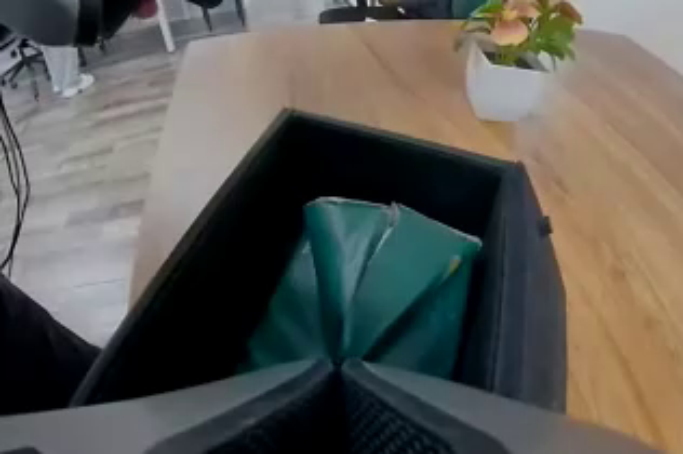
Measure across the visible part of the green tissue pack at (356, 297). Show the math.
Actual span ≈ 8.0 cm
Endpoints: (281, 279), (460, 322)
Span in pixels = √((460 - 281)² + (322 - 279)²) = 184 px
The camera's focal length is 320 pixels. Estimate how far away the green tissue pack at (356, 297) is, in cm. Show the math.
Distance from the camera = focal length · actual span / span in pixels = 320 · 8.0 / 184 = 13.9 cm
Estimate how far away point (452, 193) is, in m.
0.16
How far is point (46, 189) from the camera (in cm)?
132.2
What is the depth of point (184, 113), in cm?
33.6
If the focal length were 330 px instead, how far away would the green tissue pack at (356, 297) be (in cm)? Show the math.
Distance from the camera = focal length · actual span / span in pixels = 330 · 8.0 / 184 = 14.3 cm
